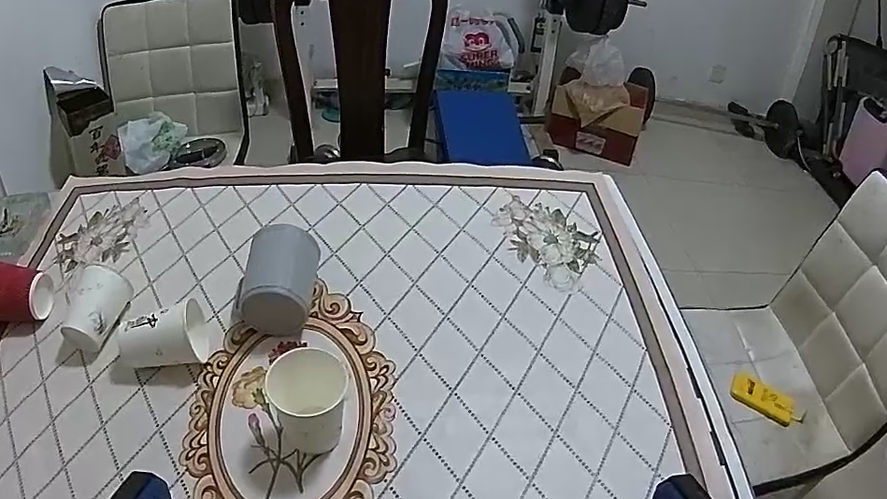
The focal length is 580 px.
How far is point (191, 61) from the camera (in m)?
1.411
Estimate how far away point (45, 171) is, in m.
1.167
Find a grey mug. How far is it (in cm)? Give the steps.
Pixel: (278, 278)
Edges: (263, 334), (294, 225)
Apparent span = √((294 - 263)² + (334 - 225)²) = 113 px
Real span ≈ 12.9 cm
Depth = focal length · real span / apparent span = 580 · 12.9 / 113 = 66.2 cm
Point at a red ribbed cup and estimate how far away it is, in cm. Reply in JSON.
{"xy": [7, 292], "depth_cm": 59.8}
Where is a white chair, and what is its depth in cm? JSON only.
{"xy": [871, 322], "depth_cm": 84.2}
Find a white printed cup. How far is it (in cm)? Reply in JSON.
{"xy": [161, 335], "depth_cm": 57.0}
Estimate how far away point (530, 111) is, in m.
2.387
